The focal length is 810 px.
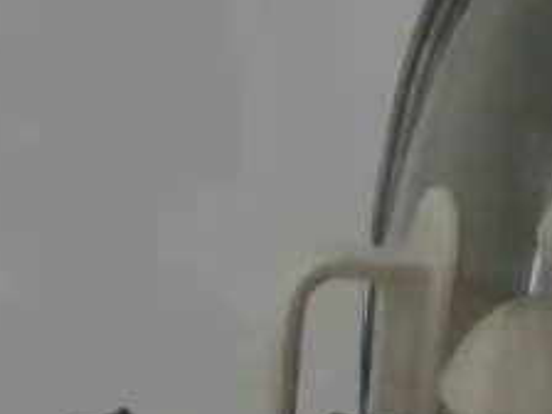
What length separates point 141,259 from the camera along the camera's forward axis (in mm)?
534

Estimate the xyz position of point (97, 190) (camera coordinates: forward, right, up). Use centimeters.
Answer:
(52.8, -11.9, 1.0)

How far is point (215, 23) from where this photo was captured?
523mm

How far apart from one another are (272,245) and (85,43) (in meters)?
0.179

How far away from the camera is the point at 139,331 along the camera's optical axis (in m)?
0.535

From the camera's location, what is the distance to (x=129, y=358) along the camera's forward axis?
0.535 meters

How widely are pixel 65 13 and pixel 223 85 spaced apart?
0.362 feet

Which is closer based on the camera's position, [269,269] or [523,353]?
[523,353]

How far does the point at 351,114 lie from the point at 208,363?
7.46 inches

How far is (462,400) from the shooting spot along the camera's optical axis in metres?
0.304

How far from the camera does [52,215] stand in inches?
20.69

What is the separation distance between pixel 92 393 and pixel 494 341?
322 mm

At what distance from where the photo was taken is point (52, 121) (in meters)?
0.517

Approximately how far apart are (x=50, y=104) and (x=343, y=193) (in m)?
0.200

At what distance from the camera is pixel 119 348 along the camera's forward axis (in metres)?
0.534

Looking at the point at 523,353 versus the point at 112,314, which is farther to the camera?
the point at 112,314

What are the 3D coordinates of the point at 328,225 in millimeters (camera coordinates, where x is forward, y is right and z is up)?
(545, 34, -13)

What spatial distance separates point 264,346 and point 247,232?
77 mm

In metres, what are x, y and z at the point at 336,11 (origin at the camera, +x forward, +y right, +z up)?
(0.531, 0.037, 0.125)

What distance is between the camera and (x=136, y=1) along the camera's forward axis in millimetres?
516
